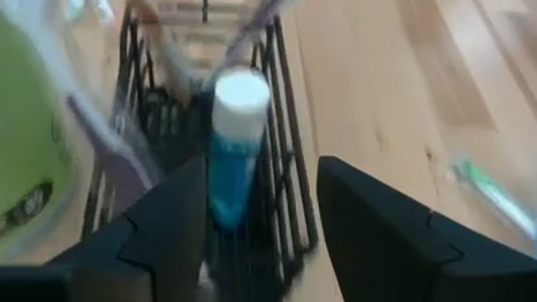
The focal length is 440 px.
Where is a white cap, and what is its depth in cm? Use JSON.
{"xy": [242, 93], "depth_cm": 17.6}
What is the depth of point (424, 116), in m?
0.308
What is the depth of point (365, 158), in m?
0.282
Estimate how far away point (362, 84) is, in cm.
32.5
